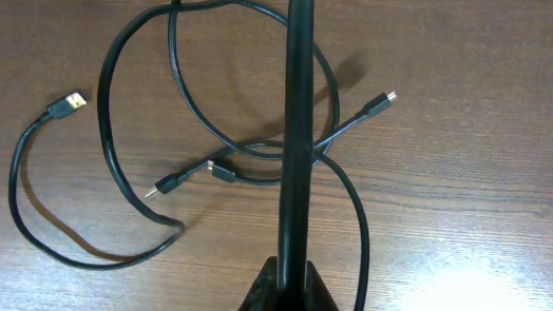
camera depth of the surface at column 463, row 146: 29 cm.
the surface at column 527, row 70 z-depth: 27 cm.
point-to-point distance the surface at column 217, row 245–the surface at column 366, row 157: 16 cm.
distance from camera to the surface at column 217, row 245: 32 cm.
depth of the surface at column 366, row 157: 30 cm.
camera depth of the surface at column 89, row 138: 32 cm.
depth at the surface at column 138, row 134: 32 cm.
